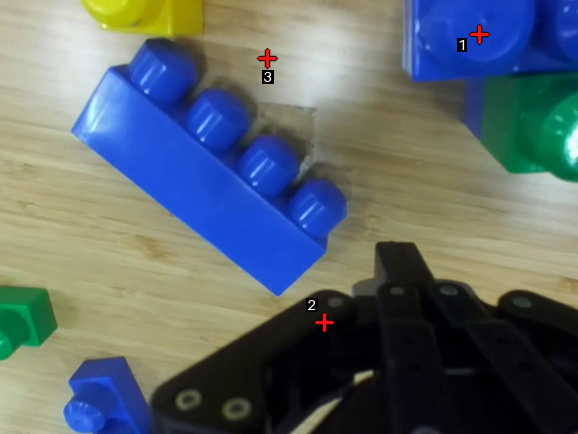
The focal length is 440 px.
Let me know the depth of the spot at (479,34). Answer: 0.114m
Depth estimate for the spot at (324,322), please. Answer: 0.110m
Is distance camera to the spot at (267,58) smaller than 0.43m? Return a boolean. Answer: true
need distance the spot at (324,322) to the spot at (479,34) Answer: 0.086m
